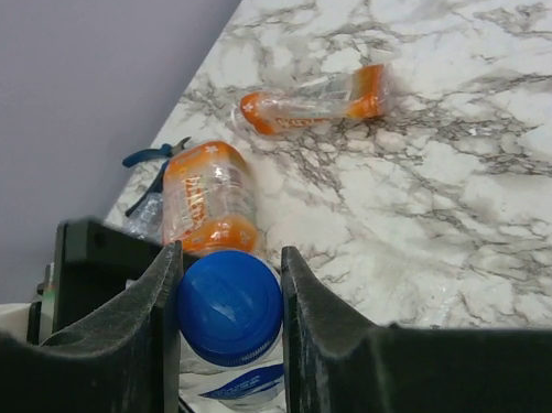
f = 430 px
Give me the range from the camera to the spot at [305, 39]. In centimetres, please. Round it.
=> About 61 cm.
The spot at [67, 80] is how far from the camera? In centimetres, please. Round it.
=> About 62 cm.
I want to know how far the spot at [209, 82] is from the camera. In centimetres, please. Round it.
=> About 69 cm.
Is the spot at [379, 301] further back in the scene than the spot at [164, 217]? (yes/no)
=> No.
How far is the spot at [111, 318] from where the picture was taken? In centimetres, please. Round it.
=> About 9 cm.
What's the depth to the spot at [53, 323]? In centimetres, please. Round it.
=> About 18 cm.
